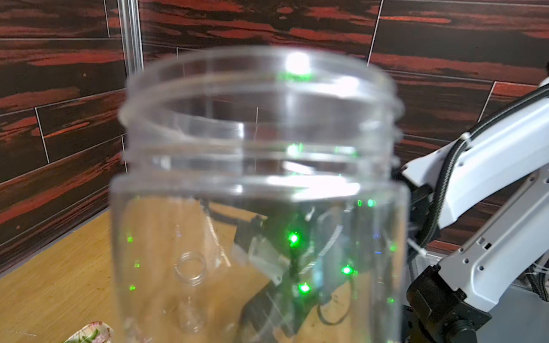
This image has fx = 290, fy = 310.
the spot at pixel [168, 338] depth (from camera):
6.4 cm
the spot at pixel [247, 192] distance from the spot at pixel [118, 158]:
80.9 cm
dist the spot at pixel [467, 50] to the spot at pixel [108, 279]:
78.4 cm
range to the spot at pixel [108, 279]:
51.0 cm
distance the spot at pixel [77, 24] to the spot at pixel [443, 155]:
70.5 cm
